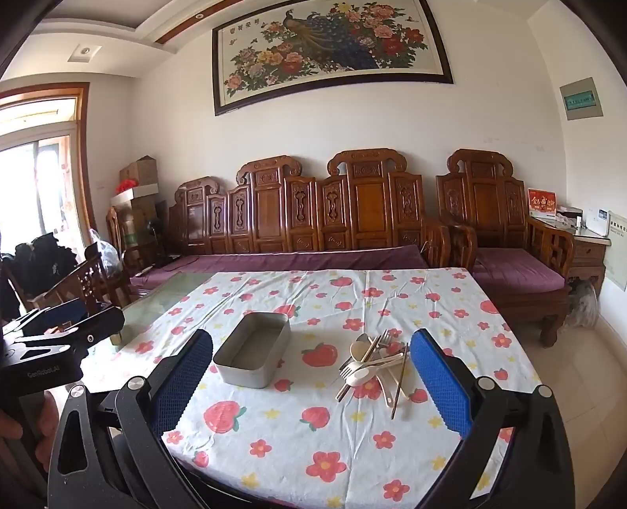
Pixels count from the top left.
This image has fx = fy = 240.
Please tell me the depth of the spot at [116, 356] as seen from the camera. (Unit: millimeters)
about 495 mm
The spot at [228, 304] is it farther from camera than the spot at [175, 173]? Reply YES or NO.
NO
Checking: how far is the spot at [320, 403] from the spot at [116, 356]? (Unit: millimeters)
about 612 mm
